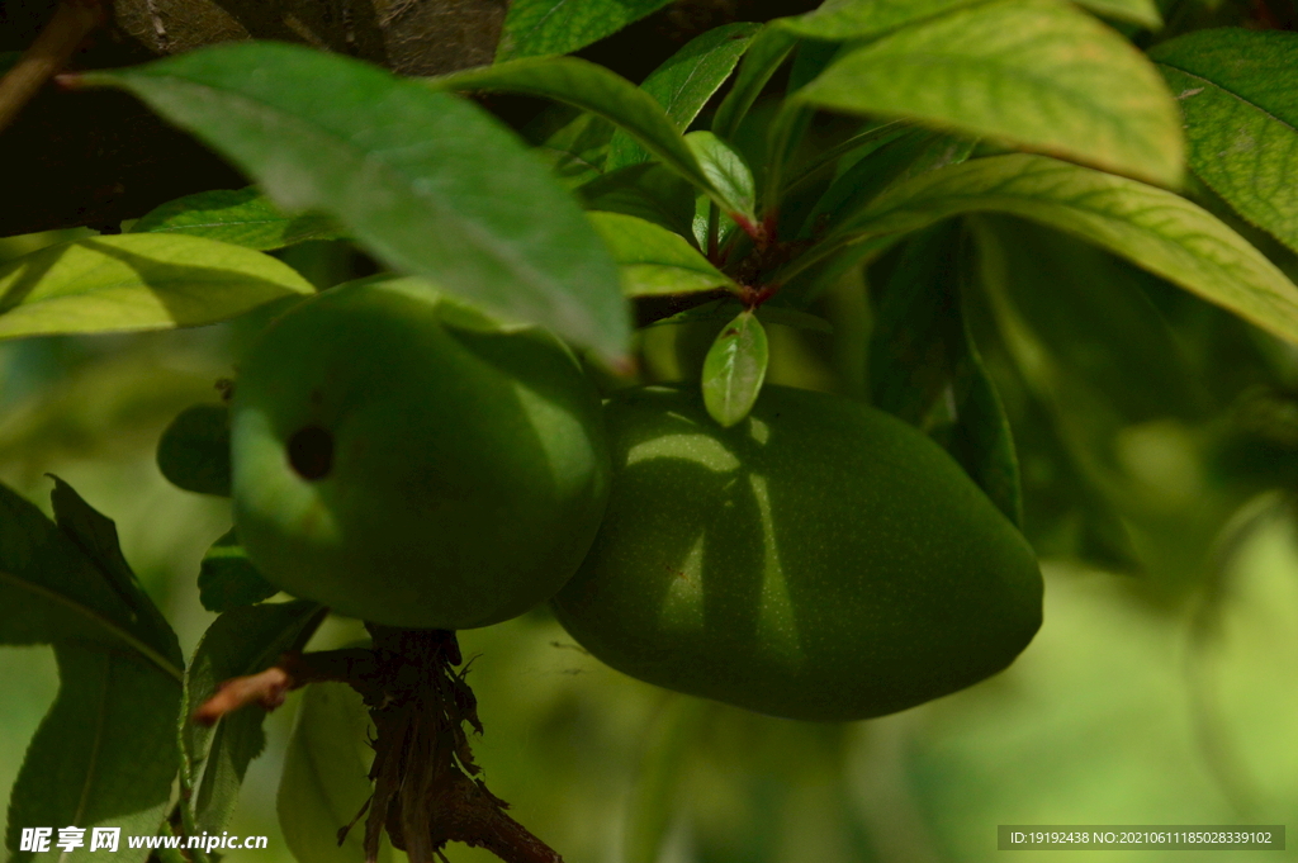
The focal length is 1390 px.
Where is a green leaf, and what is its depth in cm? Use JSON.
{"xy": [398, 178], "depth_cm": 14.5}
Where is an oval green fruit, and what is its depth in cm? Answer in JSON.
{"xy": [796, 558], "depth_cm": 20.0}
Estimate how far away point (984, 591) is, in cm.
20.9
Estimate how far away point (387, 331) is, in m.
0.17
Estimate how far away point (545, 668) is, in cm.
29.1
